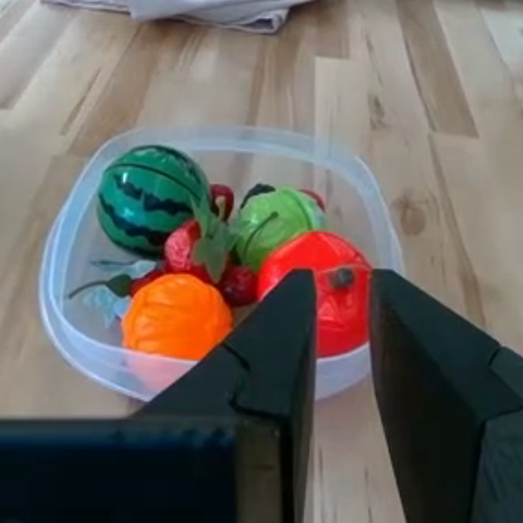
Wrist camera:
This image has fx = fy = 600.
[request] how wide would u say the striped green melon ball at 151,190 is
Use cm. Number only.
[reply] 5.9
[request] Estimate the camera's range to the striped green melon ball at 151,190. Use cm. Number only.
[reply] 30.7
